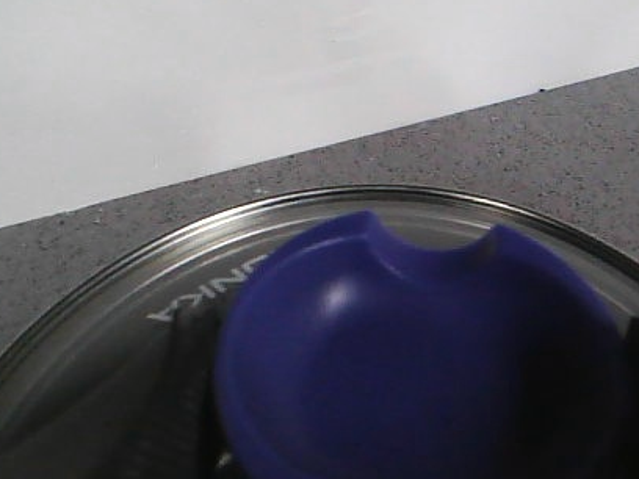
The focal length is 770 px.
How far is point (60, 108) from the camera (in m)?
0.355
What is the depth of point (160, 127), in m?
0.386
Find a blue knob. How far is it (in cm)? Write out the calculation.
Location: (422, 399)
Endpoints: (216, 369), (626, 409)
Size in pixels = √((626 - 216)² + (409 - 369)²) = 412 px
Actual size ≈ 5.7 cm
Depth = focal length · actual size / size in pixels = 770 · 5.7 / 412 = 10.7 cm
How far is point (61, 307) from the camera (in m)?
0.168
